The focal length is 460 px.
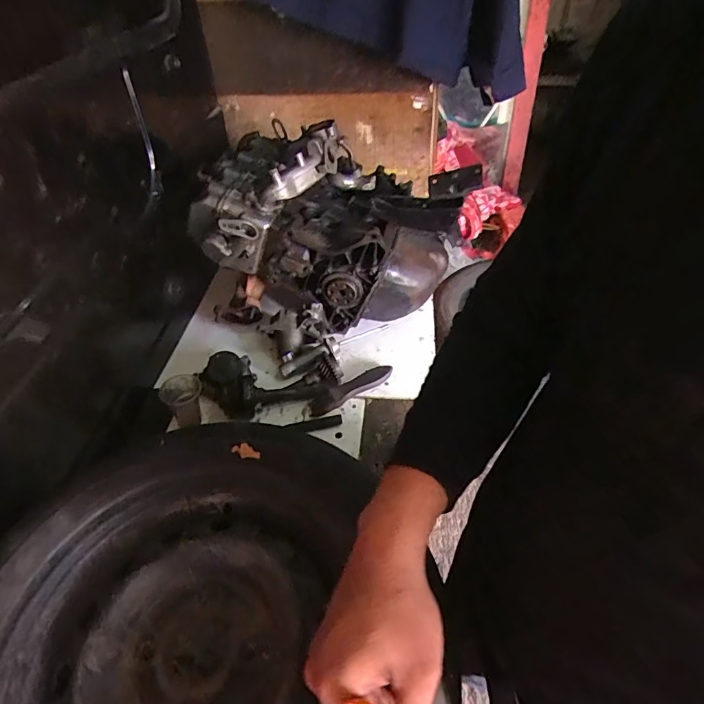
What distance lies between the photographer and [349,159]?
3.228 feet

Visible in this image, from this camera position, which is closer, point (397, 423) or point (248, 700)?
point (248, 700)

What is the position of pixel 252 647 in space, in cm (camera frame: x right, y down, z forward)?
(-10.7, 31.8, 49.1)

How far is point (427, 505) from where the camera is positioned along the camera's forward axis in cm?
32.1

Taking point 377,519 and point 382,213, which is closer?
point 377,519

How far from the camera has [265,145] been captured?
0.953 metres

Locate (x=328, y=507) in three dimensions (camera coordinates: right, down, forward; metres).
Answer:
(-0.027, 0.181, 0.534)

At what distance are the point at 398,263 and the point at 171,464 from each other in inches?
21.30

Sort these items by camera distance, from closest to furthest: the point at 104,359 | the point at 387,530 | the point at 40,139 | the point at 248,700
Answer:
the point at 387,530
the point at 248,700
the point at 40,139
the point at 104,359

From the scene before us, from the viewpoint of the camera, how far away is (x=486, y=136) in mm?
2372

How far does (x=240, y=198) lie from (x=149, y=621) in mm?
673

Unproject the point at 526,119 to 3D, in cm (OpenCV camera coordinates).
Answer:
(80.8, -107.5, 211.3)

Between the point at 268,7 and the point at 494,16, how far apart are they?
45.6 centimetres

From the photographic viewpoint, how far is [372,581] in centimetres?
29.6

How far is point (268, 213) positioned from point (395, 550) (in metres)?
0.696

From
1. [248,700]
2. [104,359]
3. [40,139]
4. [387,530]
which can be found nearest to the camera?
[387,530]

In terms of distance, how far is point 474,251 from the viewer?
6.814 ft

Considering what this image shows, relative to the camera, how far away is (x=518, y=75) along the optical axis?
1001mm

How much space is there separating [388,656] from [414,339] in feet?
2.441

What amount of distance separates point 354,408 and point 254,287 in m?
0.360

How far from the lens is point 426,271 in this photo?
36.25 inches

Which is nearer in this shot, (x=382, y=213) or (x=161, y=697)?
(x=161, y=697)

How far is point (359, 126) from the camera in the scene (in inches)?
42.74
